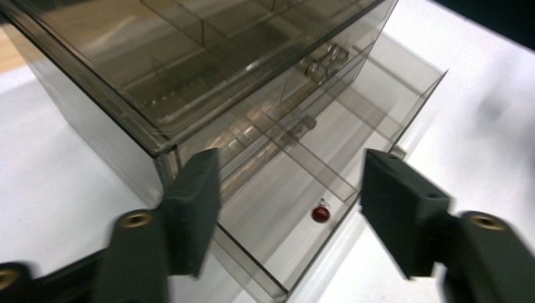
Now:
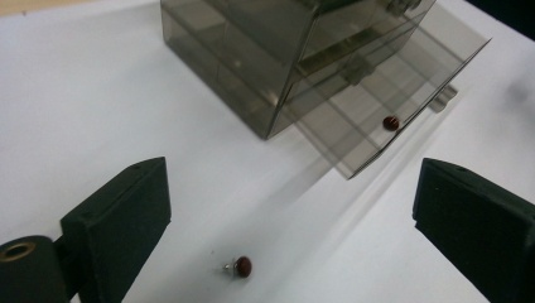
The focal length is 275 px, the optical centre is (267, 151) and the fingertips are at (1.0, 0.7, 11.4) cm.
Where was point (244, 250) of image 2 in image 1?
out of view
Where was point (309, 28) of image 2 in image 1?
[163, 164]
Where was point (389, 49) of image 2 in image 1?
[329, 96]
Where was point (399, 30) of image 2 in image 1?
[336, 77]
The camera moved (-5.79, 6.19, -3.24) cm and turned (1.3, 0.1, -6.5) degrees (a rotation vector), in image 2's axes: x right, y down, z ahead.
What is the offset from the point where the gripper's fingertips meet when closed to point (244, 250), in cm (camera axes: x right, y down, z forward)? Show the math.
Same point in image 1: out of view, so can't triangulate
Depth by eye: about 16.4 cm
Right of the camera = (x - centre x) * depth / focal length = (244 - 267) * 16.4 / 275 = -1.4 cm
Down from the camera = (y - centre y) * depth / focal length = (250 - 151) * 16.4 / 275 = 5.9 cm
Offset = (right, down, depth) - fingertips = (-1.4, 5.9, 16.4) - (1.0, 0.7, 11.4) = (-2.4, 5.2, 5.0) cm
Between the fingers? no
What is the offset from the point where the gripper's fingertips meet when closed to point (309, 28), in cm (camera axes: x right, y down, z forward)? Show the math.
Same point in image 1: (163, 164)
Lens distortion: small
With the camera's turn undone = (163, 164) rotated by (-1.3, -0.1, 6.5) degrees = (161, 158)
Parallax in x = 161 - 309 = -148 px
Pixels from centre = 161 - 267 = -106 px
Depth = (focal length * move right - pixels from centre * move ahead) / parallax = (275 * (-5.79) - (-106) * (-3.24)) / (-148) = (-1592.25 - 343.44) / (-148) = -1935.69 / (-148) = 13.1 cm
Right of the camera = (x - centre x) * depth / focal length = (309 - 267) * 13.1 / 275 = 2.0 cm
Down from the camera = (y - centre y) * depth / focal length = (28 - 151) * 13.1 / 275 = -5.9 cm
Offset = (right, down, depth) - fingertips = (2.0, -5.9, 13.1) - (1.0, 0.7, 11.4) = (1.0, -6.6, 1.7) cm
Between the fingers? no
